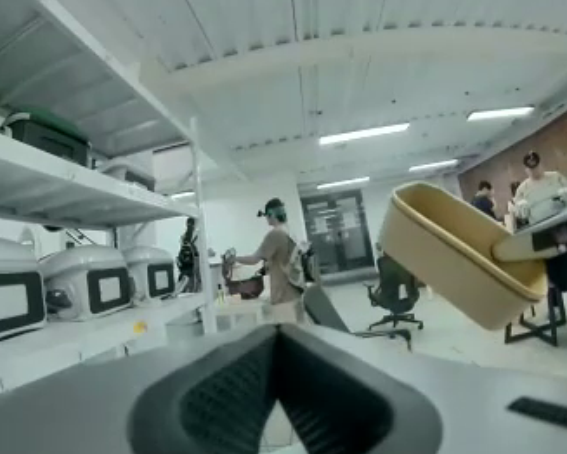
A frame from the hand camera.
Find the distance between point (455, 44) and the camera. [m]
1.76 m
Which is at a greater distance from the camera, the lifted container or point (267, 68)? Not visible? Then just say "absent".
Point (267, 68)
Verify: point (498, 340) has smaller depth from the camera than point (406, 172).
Yes
